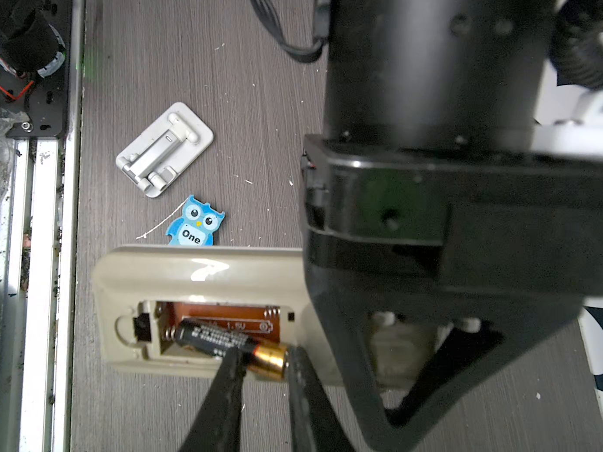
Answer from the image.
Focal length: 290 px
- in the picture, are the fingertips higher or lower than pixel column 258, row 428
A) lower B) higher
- B) higher
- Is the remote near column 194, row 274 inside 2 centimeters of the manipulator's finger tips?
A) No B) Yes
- A) No
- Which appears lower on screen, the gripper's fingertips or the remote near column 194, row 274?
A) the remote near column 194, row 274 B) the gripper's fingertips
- B) the gripper's fingertips
